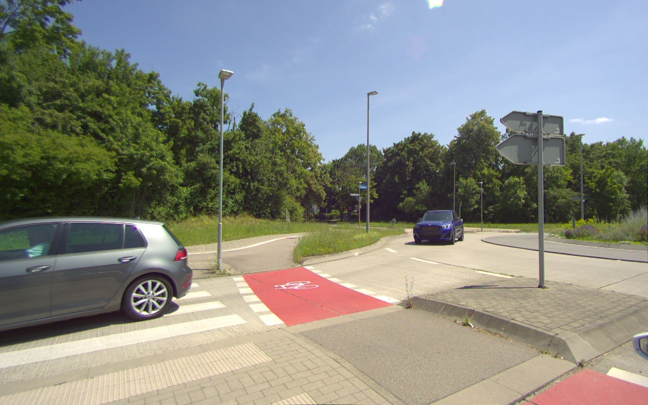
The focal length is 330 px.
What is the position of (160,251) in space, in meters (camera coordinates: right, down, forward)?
(-2.45, 0.67, 4.91)

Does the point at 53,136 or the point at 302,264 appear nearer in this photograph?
the point at 302,264

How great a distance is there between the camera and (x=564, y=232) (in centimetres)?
1559

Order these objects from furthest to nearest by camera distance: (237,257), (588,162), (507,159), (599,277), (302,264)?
1. (588,162)
2. (237,257)
3. (302,264)
4. (599,277)
5. (507,159)

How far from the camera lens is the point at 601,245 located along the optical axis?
12518 mm

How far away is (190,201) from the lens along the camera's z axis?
20.9m

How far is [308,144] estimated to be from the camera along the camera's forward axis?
4701 centimetres

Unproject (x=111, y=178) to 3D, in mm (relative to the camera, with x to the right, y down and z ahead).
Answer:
(-10869, -1274, 16841)

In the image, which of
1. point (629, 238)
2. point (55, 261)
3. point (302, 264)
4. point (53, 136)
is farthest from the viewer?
point (53, 136)

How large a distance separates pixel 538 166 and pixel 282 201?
89.7ft

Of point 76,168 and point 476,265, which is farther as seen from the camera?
point 76,168

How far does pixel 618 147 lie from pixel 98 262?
8034 centimetres

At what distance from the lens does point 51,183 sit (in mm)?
14843

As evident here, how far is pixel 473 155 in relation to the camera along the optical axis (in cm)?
5442

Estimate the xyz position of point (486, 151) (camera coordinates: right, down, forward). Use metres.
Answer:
(25.78, -8.28, 53.62)

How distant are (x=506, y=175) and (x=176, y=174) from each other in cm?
4452

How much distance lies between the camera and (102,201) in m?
17.0

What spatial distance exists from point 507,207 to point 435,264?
1871 inches

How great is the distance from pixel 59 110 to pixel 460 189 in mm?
47752

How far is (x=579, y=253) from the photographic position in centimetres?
1091

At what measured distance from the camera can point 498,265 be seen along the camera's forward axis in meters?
8.93

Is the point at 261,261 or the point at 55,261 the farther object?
the point at 261,261

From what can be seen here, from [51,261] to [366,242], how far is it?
11.4m
